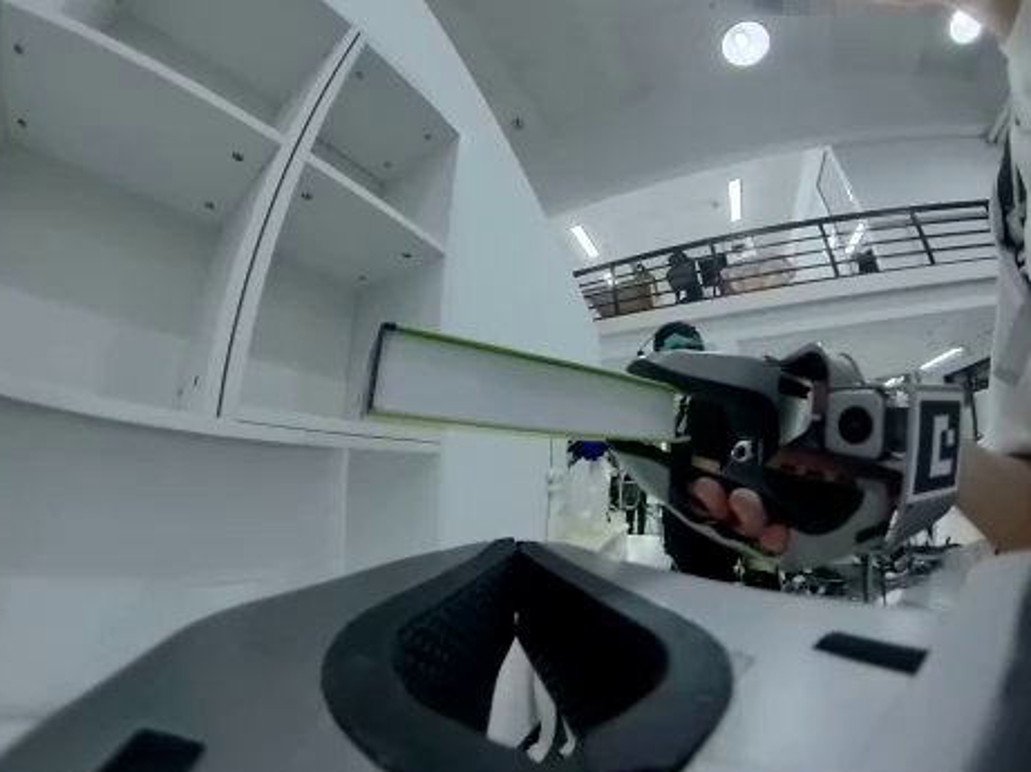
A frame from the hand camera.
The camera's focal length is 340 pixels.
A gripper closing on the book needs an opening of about 2.8 centimeters.
